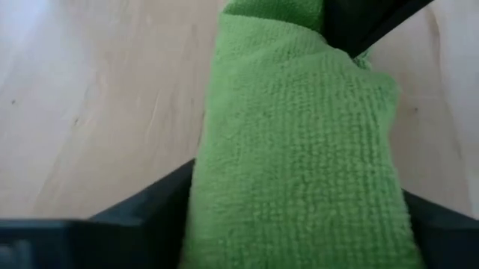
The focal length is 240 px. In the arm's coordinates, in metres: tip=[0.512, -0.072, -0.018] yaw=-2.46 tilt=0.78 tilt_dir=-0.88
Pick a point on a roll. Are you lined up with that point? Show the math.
Roll: at (299, 149)
Where the gripper would land, going straight down: (262, 176)
Gap right in the image ≈ 0.008 m
Gap up in the image ≈ -0.001 m
Image right, in the arm's axes = (cos(yaw), sin(yaw)) = (cos(-2.46), sin(-2.46)) = (-0.777, -0.630)
Image up, in the arm's axes = (-sin(yaw), cos(yaw)) = (0.630, -0.777)
Move = gap right × image right + gap up × image up = 0.008 × (-0.777, -0.630) + (-0.001) × (0.630, -0.777) = (-0.007, -0.004) m
Goal = tip + move = (0.512, -0.072) + (-0.007, -0.004) = (0.505, -0.076) m
Length of the move = √((-0.007)² + (-0.004)²) = 0.008 m
Lined up (within 0.02 m)? 0.008 < 0.02, so yes
